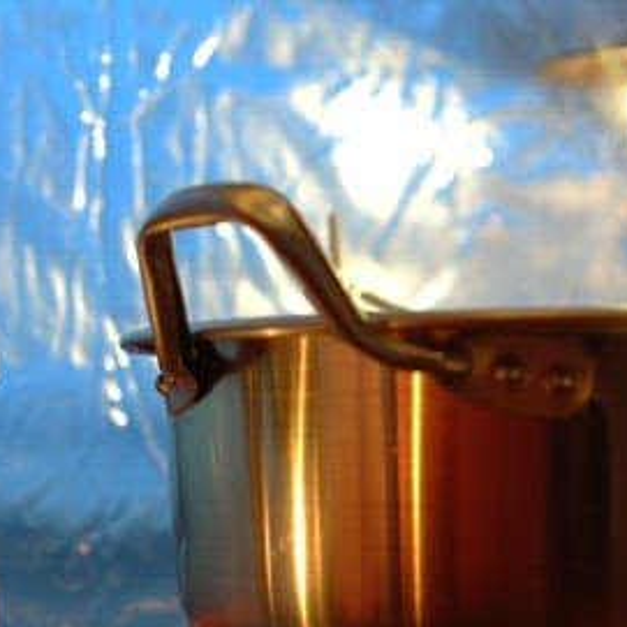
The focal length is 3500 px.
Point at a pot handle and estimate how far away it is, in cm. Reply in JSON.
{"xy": [294, 255], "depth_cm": 105.1}
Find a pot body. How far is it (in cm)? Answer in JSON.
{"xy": [568, 489], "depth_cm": 107.8}
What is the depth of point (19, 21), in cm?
148.5
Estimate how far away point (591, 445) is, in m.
1.077
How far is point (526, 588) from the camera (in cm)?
108.2
